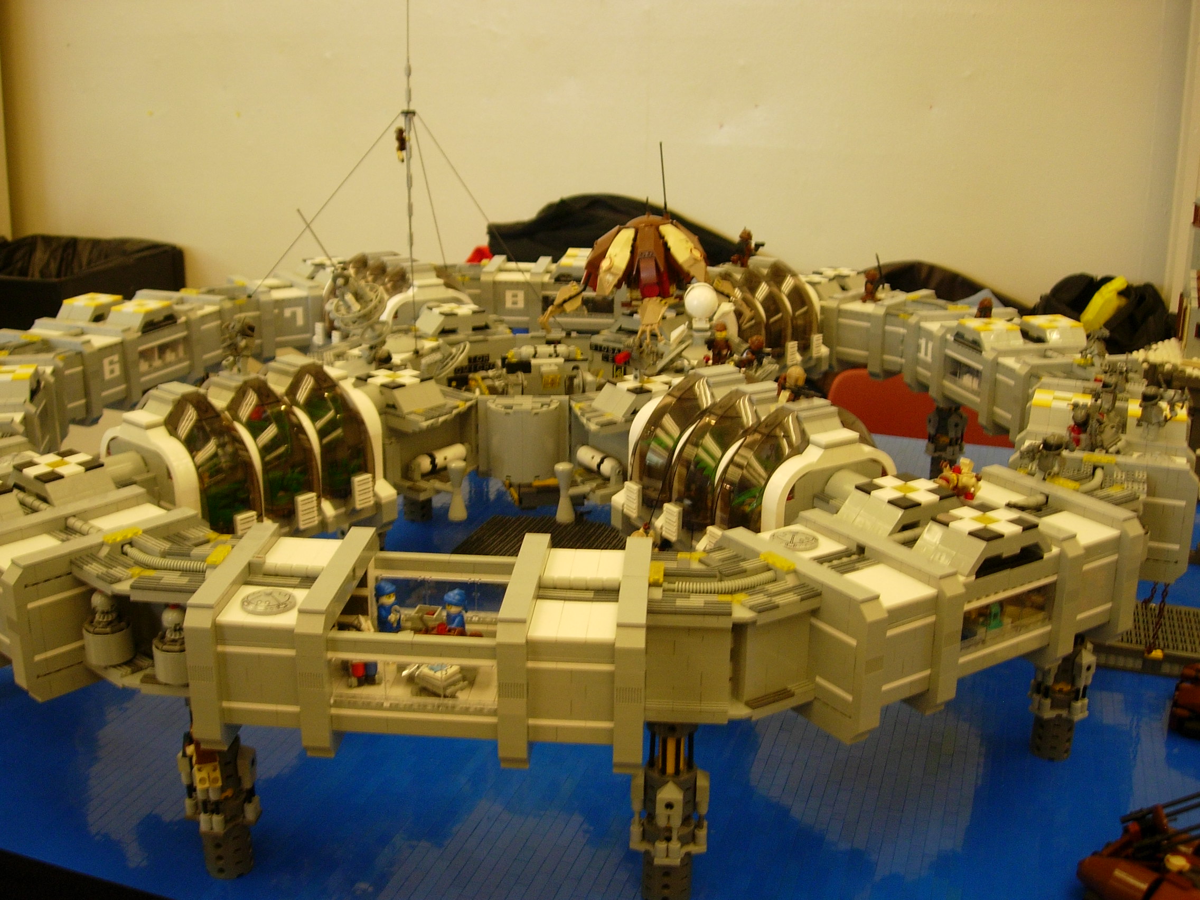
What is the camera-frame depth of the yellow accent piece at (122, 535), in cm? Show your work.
Opposite edges: (102, 542), (142, 530)
True span across the view ≈ 2.6 cm
Apparent span = √((142 - 102)² + (542 - 530)²) = 42 px
Focal length ≈ 1320 px
Depth = focal length × true span / apparent span = 1320 × 2.6 / 42 = 81.7 cm
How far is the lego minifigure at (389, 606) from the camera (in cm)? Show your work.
Opposite edges: (386, 579), (390, 632)
True span across the view ≈ 3.3 cm
Apparent span = √((390 - 386)² + (632 - 579)²) = 53 px
Depth = focal length × true span / apparent span = 1320 × 3.3 / 53 = 82.2 cm
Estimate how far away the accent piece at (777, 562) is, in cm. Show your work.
Opposite edges: (760, 553), (794, 570)
True span across the view ≈ 2.3 cm
Apparent span = √((794 - 760)² + (570 - 553)²) = 38 px
Depth = focal length × true span / apparent span = 1320 × 2.3 / 38 = 79.9 cm
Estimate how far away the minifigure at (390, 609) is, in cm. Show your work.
Opposite edges: (386, 579), (390, 632)
True span across the view ≈ 3.3 cm
Apparent span = √((390 - 386)² + (632 - 579)²) = 53 px
Depth = focal length × true span / apparent span = 1320 × 3.3 / 53 = 82.2 cm
